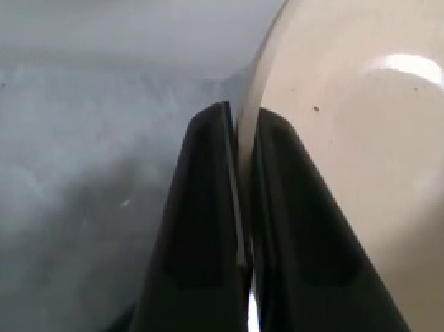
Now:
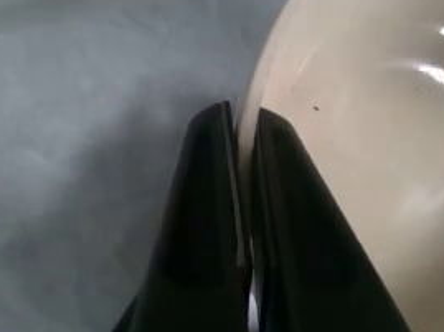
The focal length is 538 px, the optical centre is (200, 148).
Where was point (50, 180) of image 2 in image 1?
[36, 203]
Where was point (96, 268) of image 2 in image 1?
[53, 293]
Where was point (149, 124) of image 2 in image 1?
[138, 177]
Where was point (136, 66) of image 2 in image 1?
[140, 124]
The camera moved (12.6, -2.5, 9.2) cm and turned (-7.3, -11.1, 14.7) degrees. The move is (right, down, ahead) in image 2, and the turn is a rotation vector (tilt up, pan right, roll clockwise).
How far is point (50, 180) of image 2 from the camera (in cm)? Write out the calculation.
Match in image 1: (36, 203)
Lens distortion: small
With the camera's turn undone = (36, 203) rotated by (7.3, 11.1, -14.7) degrees = (154, 159)
Shift in x = 154 − 50 = 104 px
Pixels from centre = 154 − 200 = -46 px
Depth = (focal length × move right − pixels from centre × move ahead) ÷ shift = (538 × 12.6 − (-46) × 9.2) ÷ 104 = (6778.8 − (-423.2)) ÷ 104 = 7202 ÷ 104 = 69.2 cm
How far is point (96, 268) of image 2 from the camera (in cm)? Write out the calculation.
Match in image 1: (53, 293)
Lens distortion: small
With the camera's turn undone = (53, 293) rotated by (7.3, 11.1, -14.7) degrees = (193, 237)
Shift in x = 193 − 96 = 97 px
Pixels from centre = 193 − 200 = -7 px
Depth = (focal length × move right − pixels from centre × move ahead) ÷ shift = (538 × 12.6 − (-7) × 9.2) ÷ 97 = (6778.8 − (-64.4)) ÷ 97 = 6843.2 ÷ 97 = 70.5 cm
